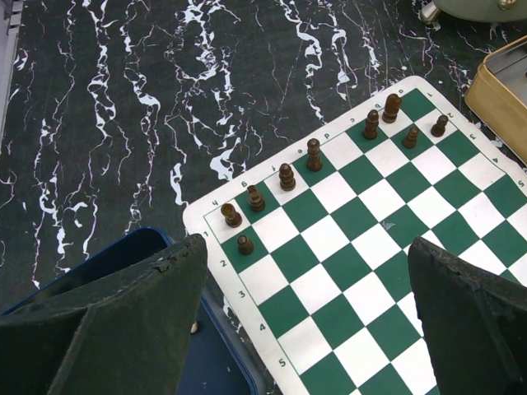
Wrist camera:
**Question:** how far to the board near (x=317, y=291) from the fingertips
(Unit: inches)
**Answer:** 8.1 in.

